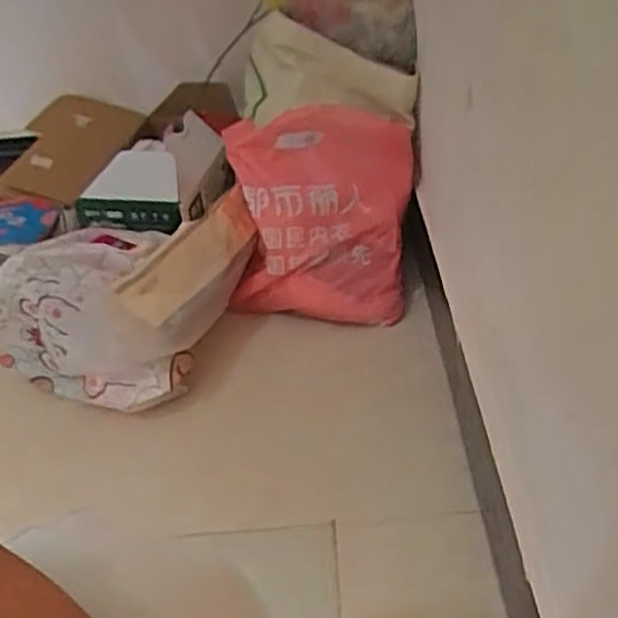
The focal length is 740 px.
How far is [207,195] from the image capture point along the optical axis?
44.62 inches

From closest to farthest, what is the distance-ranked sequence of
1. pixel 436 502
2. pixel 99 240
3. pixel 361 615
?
1. pixel 361 615
2. pixel 436 502
3. pixel 99 240

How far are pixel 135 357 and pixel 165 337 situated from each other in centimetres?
4.2

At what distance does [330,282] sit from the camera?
3.324 feet

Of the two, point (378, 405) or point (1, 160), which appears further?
point (1, 160)

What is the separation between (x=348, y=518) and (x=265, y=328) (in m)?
0.347

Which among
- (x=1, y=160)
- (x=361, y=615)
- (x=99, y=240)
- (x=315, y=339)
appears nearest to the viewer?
(x=361, y=615)

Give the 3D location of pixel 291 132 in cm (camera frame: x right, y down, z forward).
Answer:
(-2.4, -23.7, 99.9)

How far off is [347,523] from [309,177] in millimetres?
492

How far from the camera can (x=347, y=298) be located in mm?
1020

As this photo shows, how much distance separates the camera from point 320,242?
38.99 inches

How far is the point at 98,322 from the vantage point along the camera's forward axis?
2.827 ft

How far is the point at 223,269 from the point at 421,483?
1.179 feet

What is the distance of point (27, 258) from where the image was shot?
2.913 feet

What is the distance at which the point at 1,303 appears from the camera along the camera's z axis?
2.794 ft

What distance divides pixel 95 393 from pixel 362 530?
36.5 centimetres

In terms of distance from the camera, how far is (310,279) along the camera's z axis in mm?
1012

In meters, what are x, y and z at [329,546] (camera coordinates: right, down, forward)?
(0.022, 0.248, 0.768)

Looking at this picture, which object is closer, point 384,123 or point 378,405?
point 378,405

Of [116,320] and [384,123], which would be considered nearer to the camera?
[116,320]

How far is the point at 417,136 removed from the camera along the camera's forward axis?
1.110 m

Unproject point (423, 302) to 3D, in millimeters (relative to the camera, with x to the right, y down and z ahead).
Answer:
(162, -9, 1052)

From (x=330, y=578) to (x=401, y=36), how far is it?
31.48 inches
